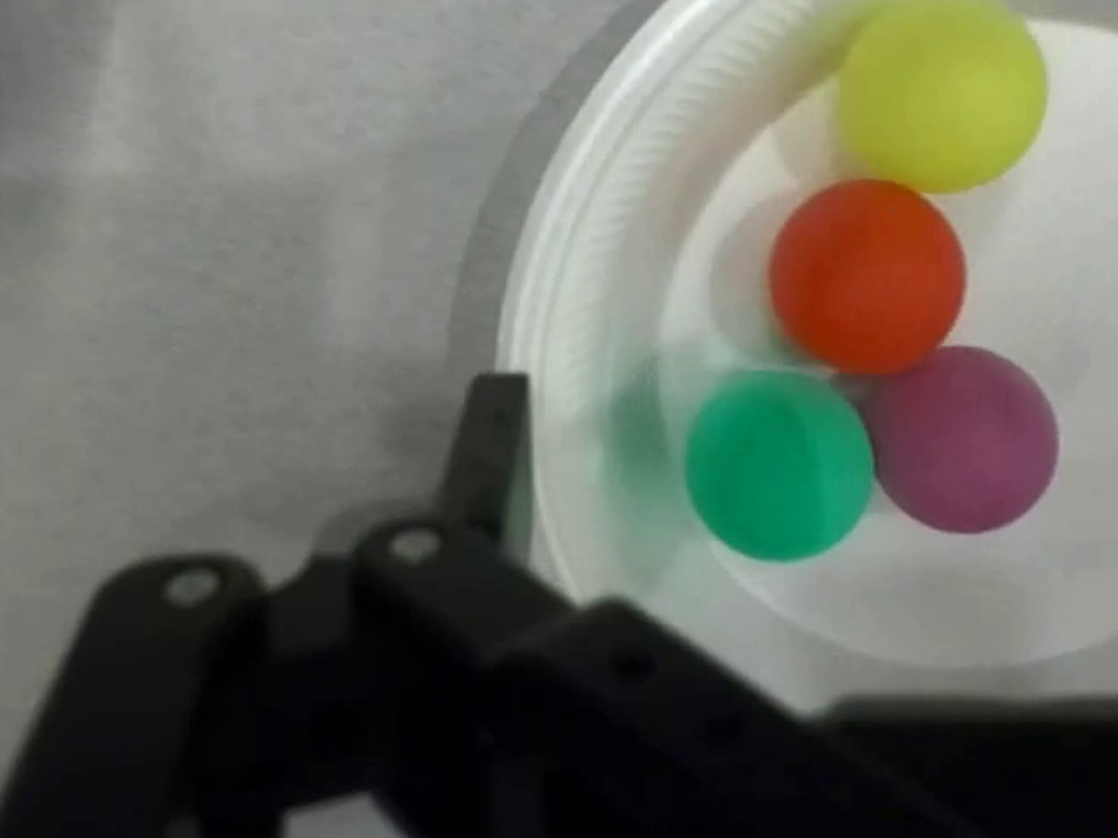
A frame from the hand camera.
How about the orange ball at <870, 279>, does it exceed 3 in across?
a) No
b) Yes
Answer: a)
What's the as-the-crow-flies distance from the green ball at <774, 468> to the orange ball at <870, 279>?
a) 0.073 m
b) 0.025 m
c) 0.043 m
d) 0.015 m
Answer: c)
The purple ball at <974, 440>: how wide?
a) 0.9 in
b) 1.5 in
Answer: b)
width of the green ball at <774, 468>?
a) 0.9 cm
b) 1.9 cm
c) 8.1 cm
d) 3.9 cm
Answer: d)
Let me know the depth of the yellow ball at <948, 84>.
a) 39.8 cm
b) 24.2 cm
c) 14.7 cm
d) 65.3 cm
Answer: b)
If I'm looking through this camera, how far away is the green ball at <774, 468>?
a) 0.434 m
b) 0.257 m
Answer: b)
